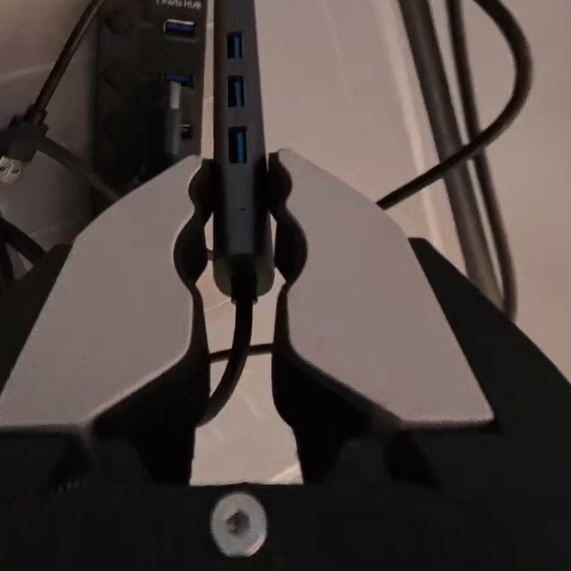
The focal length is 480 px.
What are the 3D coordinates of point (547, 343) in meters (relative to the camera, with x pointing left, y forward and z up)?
(-0.191, 0.391, -0.035)

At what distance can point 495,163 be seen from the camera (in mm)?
323

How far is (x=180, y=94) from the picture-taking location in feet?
0.600

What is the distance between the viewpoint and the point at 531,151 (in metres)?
0.335

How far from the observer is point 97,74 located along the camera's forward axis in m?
0.180

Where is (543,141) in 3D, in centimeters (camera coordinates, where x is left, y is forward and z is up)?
(-17.7, 33.8, 10.4)

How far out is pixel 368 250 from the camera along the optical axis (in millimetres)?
96

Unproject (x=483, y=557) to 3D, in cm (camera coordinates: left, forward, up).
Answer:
(-1.9, 5.6, -2.5)

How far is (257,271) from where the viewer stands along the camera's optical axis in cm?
12.4

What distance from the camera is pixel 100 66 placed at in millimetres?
178

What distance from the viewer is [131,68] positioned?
18.0cm

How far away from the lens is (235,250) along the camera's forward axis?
0.119m

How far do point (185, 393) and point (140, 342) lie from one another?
10 millimetres
